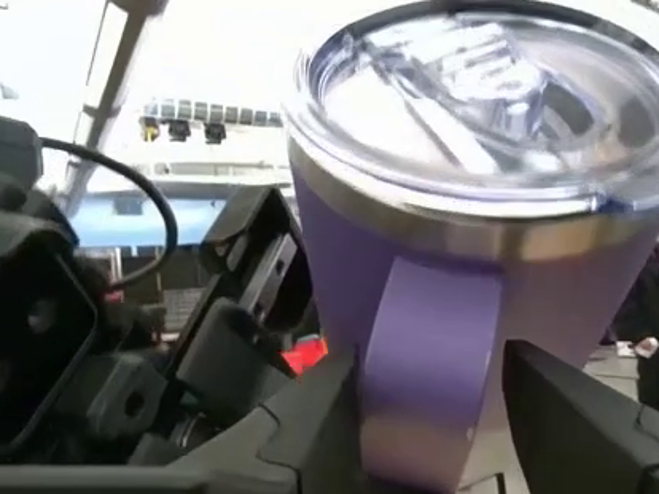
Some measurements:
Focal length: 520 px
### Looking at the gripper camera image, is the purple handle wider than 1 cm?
Yes

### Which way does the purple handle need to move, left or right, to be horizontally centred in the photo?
Left

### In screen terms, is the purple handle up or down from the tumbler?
Down

